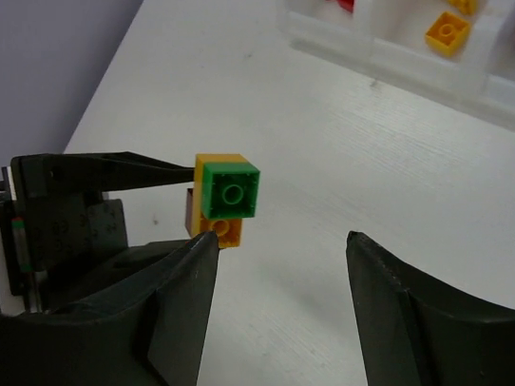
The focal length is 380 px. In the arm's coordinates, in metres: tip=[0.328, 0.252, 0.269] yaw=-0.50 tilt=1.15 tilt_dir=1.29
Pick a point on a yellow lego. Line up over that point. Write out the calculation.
Yellow lego: pixel (448, 35)
Spot straight below the gripper: (399, 264)
Offset right in the picture ≈ 0.069 m
Offset up in the picture ≈ 0.224 m
Picture right, in the arm's axes = (cos(yaw), sin(yaw)) = (cos(-0.50), sin(-0.50)) = (0.878, -0.479)
Picture up, in the arm's axes = (-sin(yaw), cos(yaw)) = (0.479, 0.878)
Move = offset right × picture right + offset up × picture up = 0.069 × (0.878, -0.479) + 0.224 × (0.479, 0.878) = (0.168, 0.164) m
Target = tip + move = (0.328, 0.252) + (0.168, 0.164) = (0.496, 0.416) m
Distance to move = √(0.168² + 0.164²) = 0.235 m
Lined up already (within 0.02 m)? 0.235 ≥ 0.02, so no
